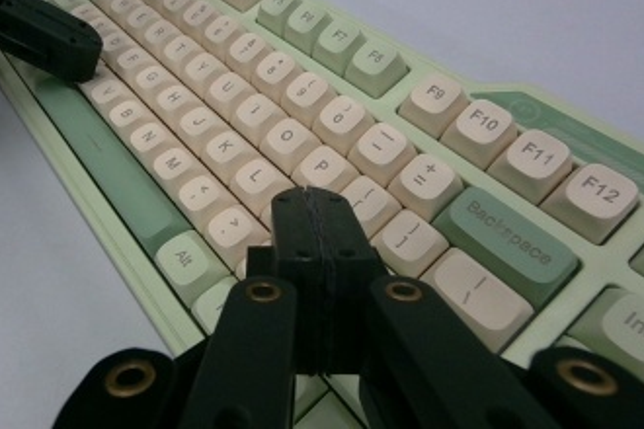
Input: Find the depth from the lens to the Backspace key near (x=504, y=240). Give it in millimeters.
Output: 117 millimeters, roughly.
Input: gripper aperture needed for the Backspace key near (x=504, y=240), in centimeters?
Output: It measures about 1.7 centimeters.
